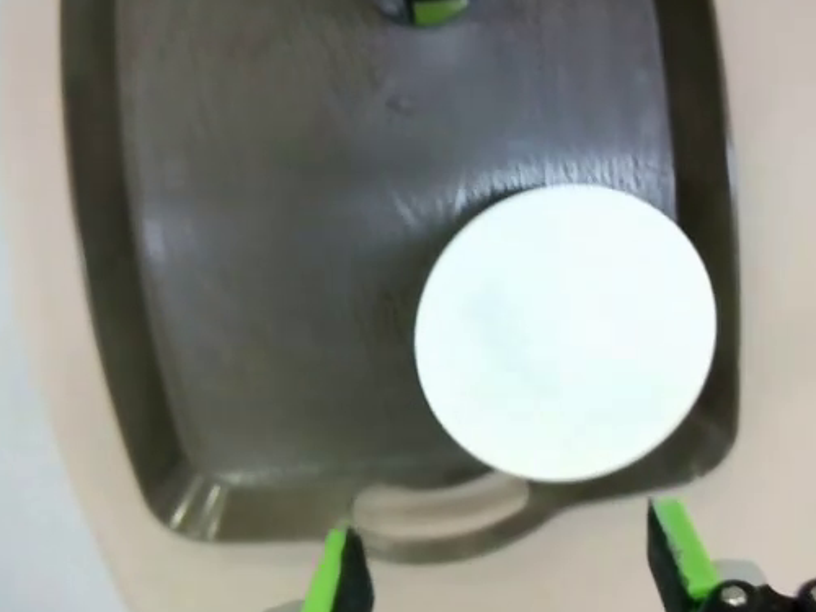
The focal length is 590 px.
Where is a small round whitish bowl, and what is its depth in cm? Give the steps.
Position in the image: (563, 335)
Edges: (415, 333), (715, 333)
Size in the image = 715 - 415 = 300 px
Actual size ~ 11.3 cm
Depth = focal length * actual size / size in the image = 590 * 11.3 / 300 = 22.2 cm
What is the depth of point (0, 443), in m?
0.257
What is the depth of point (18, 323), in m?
0.245
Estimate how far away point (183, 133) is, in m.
0.232
